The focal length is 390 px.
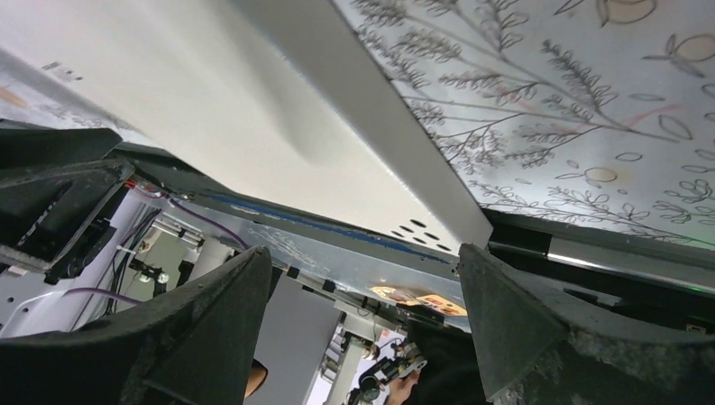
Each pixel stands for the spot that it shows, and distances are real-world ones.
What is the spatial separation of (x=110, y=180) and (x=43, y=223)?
0.152 ft

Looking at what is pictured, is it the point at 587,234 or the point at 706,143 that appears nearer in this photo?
the point at 706,143

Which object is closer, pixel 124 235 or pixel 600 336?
pixel 600 336

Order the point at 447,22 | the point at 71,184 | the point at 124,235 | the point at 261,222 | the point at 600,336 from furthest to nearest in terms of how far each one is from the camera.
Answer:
1. the point at 124,235
2. the point at 261,222
3. the point at 71,184
4. the point at 447,22
5. the point at 600,336

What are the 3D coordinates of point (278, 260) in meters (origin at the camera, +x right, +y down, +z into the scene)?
(-0.179, 0.131, 0.885)

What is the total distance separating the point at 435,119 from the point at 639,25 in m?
0.06

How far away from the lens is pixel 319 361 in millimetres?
2224

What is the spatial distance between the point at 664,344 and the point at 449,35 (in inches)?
3.05

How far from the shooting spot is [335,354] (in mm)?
2180

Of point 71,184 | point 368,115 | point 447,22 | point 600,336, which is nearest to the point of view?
point 600,336

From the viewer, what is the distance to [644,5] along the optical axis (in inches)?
2.77

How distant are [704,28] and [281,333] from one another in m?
2.30

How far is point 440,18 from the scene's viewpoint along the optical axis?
0.301ft

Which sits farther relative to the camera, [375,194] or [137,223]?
[137,223]

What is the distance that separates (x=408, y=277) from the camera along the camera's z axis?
41.6 cm

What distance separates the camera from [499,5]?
3.24 inches

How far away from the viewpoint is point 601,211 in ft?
0.47

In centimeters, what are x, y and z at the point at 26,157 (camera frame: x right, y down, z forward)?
(-23.0, -3.1, 27.3)

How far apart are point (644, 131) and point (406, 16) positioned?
68 mm

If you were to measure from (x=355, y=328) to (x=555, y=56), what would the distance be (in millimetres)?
1059

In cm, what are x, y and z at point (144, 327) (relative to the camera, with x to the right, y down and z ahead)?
(-3.9, 2.3, 7.3)

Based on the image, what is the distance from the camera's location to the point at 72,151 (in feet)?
0.94

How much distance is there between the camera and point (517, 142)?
125 mm
